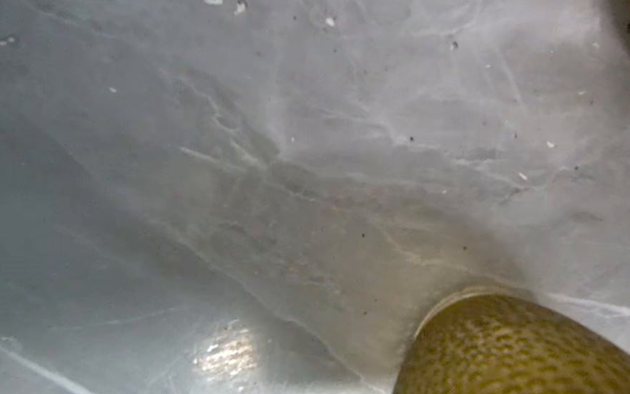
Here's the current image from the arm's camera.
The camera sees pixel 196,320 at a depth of 6 inches.
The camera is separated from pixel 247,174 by 6 inches.
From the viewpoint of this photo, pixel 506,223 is 6 inches away.
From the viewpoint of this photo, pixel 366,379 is 6 inches away.
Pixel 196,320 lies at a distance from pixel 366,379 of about 2 inches.
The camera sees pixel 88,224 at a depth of 6 inches.
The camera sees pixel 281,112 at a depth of 6 inches.
